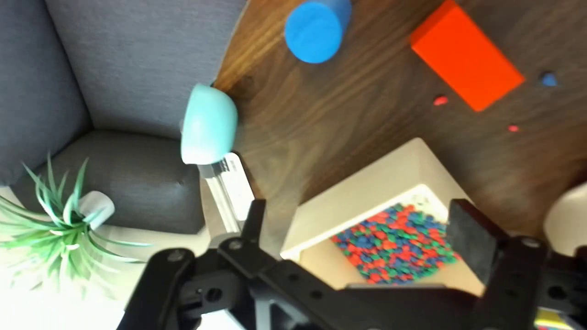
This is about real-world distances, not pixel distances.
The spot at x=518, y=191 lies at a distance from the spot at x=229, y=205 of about 24.8 centimeters.
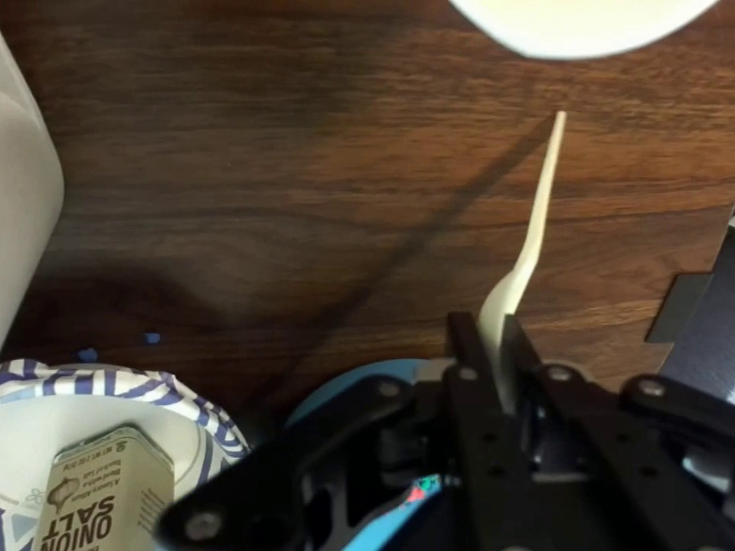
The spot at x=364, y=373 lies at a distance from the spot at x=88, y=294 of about 13.8 centimeters.
